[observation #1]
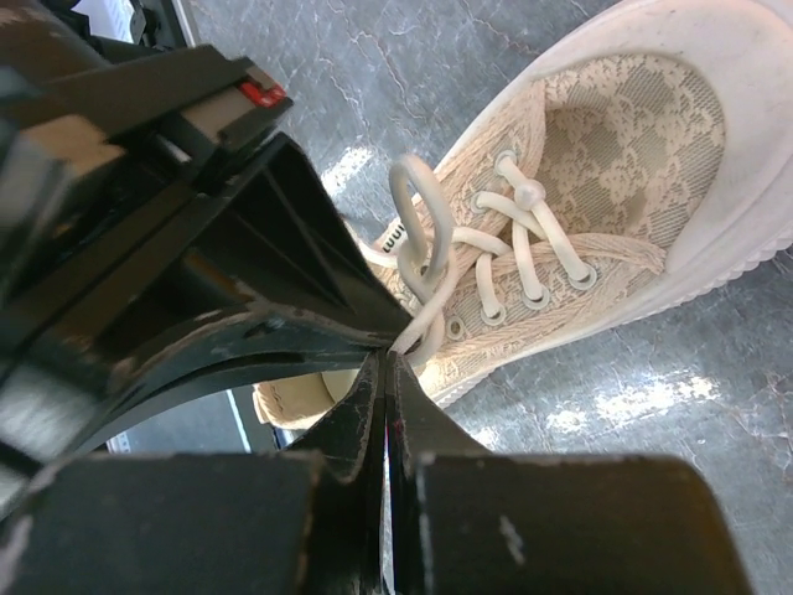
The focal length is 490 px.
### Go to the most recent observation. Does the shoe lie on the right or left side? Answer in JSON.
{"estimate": "right"}

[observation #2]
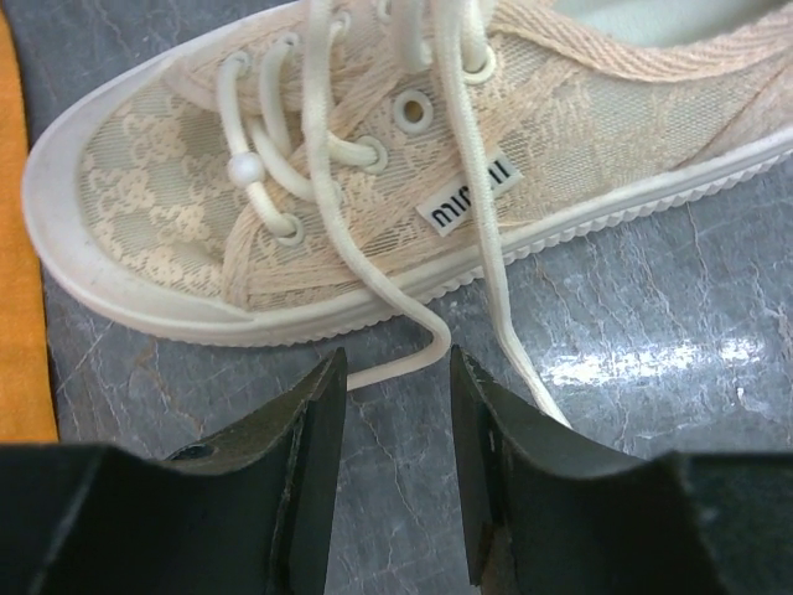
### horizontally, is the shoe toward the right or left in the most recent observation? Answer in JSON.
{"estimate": "left"}

